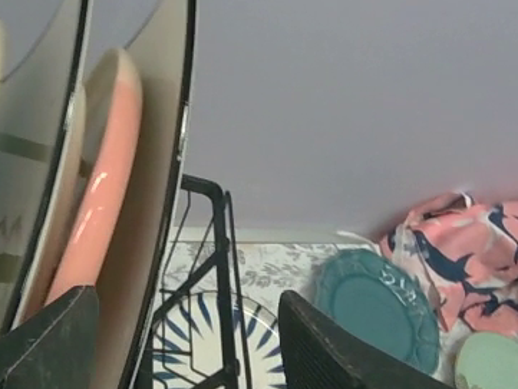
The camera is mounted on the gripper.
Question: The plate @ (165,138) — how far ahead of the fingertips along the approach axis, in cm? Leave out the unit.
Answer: 7.7

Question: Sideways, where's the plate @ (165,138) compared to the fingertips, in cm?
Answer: 0.7 left

